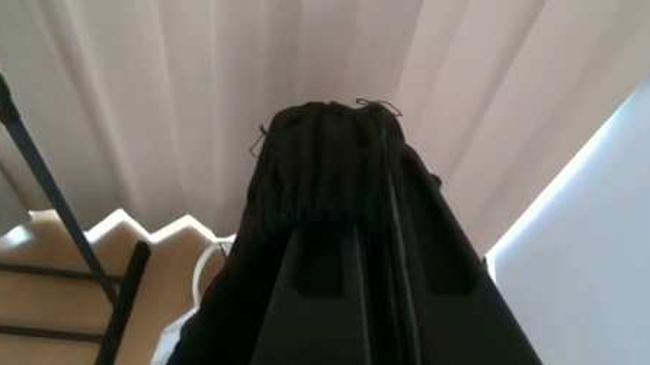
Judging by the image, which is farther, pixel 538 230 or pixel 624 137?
pixel 538 230

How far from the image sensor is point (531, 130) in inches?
36.74

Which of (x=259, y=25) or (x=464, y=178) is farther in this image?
(x=464, y=178)

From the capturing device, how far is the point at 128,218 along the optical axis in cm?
141.2

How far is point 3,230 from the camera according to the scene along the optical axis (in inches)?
51.85

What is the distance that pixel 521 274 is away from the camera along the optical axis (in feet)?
3.961

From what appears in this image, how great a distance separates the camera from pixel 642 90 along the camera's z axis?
2.787 feet

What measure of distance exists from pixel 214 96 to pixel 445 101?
445mm

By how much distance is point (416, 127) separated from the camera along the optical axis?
95.5 centimetres

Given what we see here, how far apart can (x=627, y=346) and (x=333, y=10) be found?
76.2 centimetres

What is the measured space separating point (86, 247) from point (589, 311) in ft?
3.335

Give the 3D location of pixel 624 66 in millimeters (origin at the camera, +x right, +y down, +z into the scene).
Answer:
(509, -198, 782)

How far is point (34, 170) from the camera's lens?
0.744 meters

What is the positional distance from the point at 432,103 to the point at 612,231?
1.373 feet

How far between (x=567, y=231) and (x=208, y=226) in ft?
3.082

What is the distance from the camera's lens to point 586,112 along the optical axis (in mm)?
878

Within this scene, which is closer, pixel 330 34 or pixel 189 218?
pixel 330 34

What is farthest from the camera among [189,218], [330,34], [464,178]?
[189,218]

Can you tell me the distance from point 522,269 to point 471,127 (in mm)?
471

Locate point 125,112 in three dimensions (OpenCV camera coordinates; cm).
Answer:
(-41.4, -14.6, 98.3)

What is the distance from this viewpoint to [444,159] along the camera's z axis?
1.038 meters

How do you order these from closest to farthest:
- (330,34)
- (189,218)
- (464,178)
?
(330,34), (464,178), (189,218)

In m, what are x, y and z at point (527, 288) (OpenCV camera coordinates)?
(0.504, 0.264, 1.168)
